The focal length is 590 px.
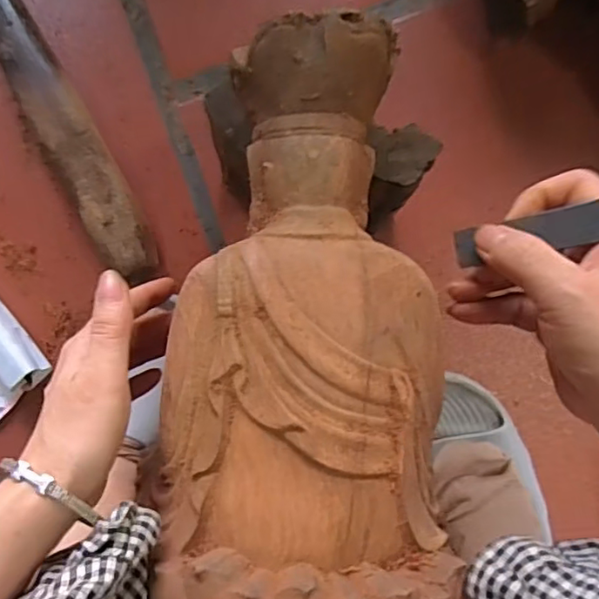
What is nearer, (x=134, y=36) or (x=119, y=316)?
(x=119, y=316)

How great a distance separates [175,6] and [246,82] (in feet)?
0.909

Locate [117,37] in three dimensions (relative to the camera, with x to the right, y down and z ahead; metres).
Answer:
(-0.164, -0.232, 0.534)

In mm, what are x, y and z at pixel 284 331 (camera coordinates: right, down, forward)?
(-8, 16, 289)

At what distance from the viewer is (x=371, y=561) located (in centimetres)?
29.7

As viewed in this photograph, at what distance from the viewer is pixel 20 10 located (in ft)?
1.639

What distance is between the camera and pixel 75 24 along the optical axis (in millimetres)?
533

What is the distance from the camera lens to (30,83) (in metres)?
0.480

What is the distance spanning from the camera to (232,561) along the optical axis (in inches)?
11.16

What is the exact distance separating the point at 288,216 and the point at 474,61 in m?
0.307

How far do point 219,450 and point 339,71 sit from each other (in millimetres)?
194

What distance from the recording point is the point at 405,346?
0.310 metres

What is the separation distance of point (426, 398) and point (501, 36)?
348 millimetres

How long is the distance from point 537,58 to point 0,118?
0.455 metres

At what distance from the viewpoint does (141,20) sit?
1.762 feet

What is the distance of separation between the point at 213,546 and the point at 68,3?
19.30 inches

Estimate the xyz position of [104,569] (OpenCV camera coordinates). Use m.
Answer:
(-0.088, 0.121, 0.248)

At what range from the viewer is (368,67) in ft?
1.021

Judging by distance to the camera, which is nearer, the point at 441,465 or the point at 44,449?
the point at 44,449

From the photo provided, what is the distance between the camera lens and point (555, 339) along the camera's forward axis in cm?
28.4

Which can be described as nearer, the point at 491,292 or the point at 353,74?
the point at 353,74

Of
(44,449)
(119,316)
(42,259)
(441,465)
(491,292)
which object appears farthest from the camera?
(42,259)

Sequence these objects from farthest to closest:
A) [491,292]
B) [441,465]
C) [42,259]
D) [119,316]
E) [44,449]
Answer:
[42,259] > [441,465] > [491,292] > [119,316] > [44,449]
